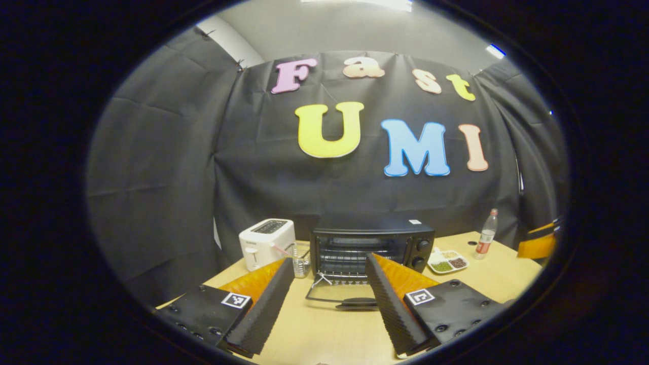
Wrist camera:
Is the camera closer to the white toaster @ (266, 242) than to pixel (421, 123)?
yes

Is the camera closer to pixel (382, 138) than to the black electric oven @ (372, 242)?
no

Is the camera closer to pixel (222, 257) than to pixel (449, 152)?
no

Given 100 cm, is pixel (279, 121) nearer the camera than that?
yes

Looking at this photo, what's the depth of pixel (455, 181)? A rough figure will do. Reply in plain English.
Its depth is about 65 cm.

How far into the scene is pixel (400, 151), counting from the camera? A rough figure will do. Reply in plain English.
Its depth is about 71 cm.

